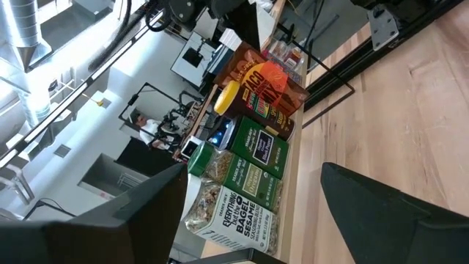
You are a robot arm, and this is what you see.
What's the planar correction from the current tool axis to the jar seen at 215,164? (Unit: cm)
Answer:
3 to the left, 6 down
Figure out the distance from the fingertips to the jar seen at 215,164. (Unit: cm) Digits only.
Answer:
14
